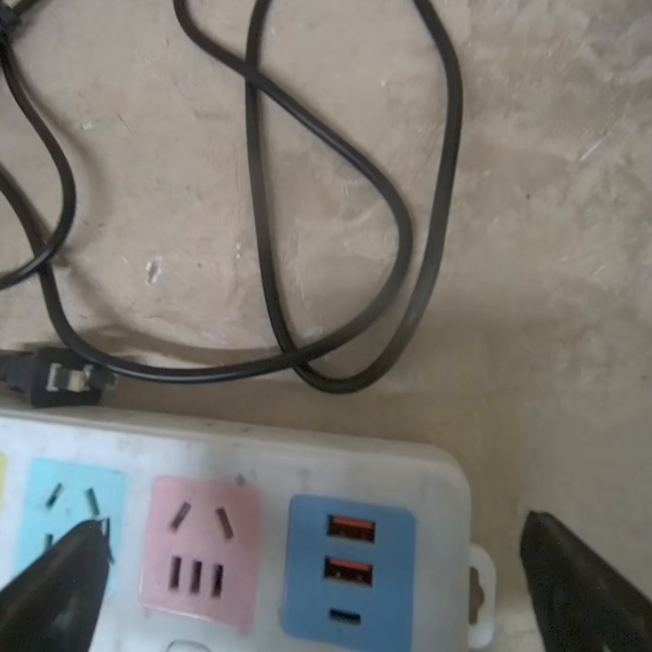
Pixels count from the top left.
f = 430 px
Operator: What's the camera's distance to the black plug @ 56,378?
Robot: 147 mm
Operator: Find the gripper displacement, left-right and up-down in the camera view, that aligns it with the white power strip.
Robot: 7 mm left, 27 mm down
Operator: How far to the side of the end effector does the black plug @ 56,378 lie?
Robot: 90 mm left
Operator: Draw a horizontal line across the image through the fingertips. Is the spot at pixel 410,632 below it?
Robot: yes
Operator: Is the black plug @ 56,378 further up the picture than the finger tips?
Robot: yes
